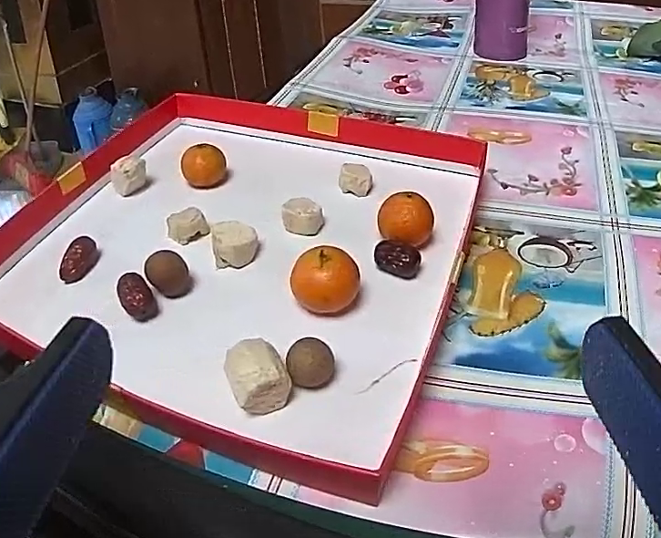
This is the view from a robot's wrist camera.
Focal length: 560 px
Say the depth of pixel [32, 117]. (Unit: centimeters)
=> 187.5 cm
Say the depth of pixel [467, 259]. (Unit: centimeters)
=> 32.9 cm
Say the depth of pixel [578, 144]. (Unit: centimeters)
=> 41.9 cm
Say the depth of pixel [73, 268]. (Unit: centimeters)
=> 30.4 cm
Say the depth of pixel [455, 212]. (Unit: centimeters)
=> 35.8 cm
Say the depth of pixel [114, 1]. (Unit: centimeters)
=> 154.7 cm
